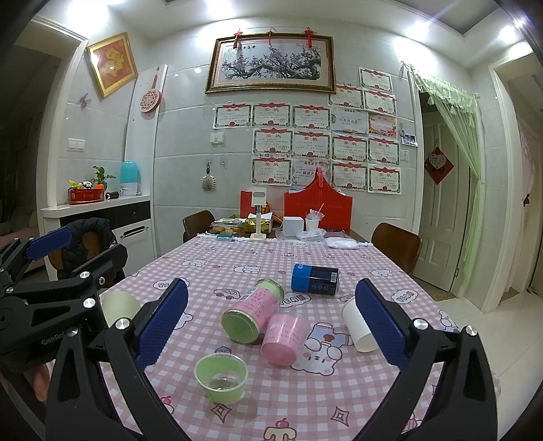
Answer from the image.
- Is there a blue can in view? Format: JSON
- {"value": true}
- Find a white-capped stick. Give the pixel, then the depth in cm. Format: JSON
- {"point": null, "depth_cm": null}
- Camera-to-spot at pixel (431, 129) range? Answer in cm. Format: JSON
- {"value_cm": 170.1}
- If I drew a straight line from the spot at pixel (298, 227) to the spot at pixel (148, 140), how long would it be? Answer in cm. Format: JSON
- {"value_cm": 139.4}
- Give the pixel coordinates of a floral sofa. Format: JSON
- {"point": null}
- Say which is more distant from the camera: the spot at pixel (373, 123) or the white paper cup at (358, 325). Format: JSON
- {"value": "spot at pixel (373, 123)"}
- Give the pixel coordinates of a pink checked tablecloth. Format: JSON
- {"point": [305, 390]}
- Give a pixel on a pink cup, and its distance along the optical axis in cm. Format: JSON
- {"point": [283, 338], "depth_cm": 25.3}
